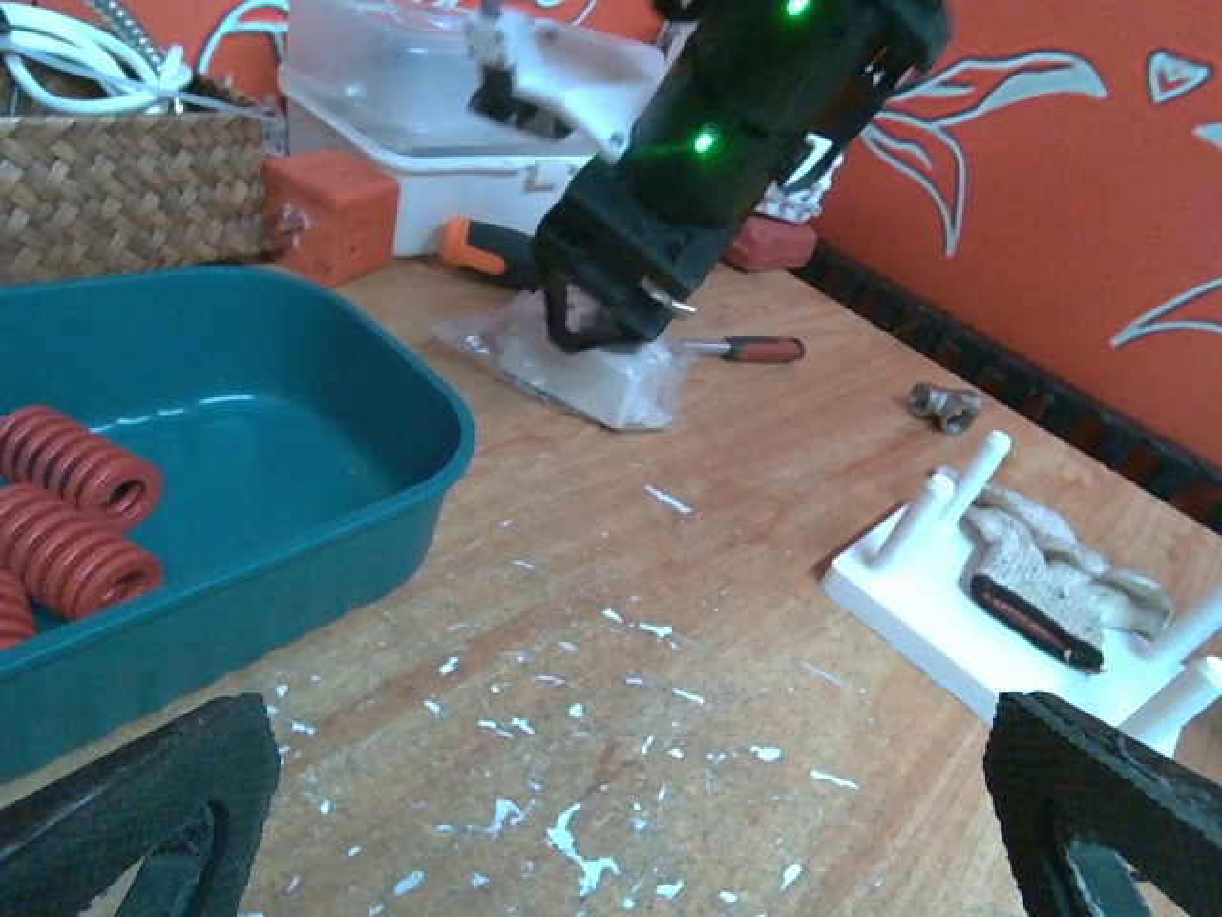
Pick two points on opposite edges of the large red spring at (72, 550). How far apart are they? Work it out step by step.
Actual span ~ 2.9 cm
Edges: (42, 603), (91, 519)
Span in pixels = sqrt((91 - 42)**2 + (603 - 519)**2) = 97 px
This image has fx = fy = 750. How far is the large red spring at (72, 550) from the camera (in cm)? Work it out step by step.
Depth = focal length * actual span / span in pixels = 750 * 2.9 / 97 = 22.4 cm
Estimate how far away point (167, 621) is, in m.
0.194
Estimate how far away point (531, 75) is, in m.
0.299
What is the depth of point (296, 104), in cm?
50.1
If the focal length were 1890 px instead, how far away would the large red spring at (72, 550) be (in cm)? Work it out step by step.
Depth = focal length * actual span / span in pixels = 1890 * 2.9 / 97 = 56.5 cm
